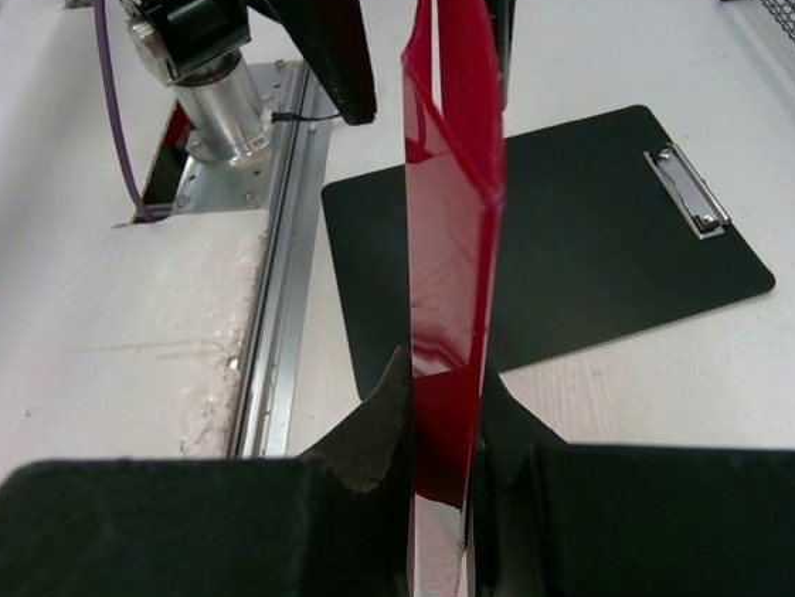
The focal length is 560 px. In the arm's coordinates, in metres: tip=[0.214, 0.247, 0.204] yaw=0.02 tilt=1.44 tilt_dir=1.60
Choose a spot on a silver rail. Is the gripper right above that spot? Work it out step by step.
Silver rail: pixel (277, 302)
Where the gripper would land: (470, 523)
Offset right in the image ~ -0.144 m
Offset up in the image ~ 0.163 m
Image right, in the arm's axes = (cos(yaw), sin(yaw)) = (cos(0.02), sin(0.02)) = (1.000, 0.020)
Image up, in the arm's axes = (-sin(yaw), cos(yaw)) = (-0.020, 1.000)
Move = offset right * image right + offset up * image up = -0.144 * (1.000, 0.020) + 0.163 * (-0.020, 1.000) = (-0.147, 0.160) m
New position = tip + move = (0.214, 0.247) + (-0.147, 0.160) = (0.067, 0.407) m
Length of the move = sqrt((-0.147)**2 + 0.160**2) = 0.217 m
Lined up (within 0.02 m)? 0.217 >= 0.02, so no
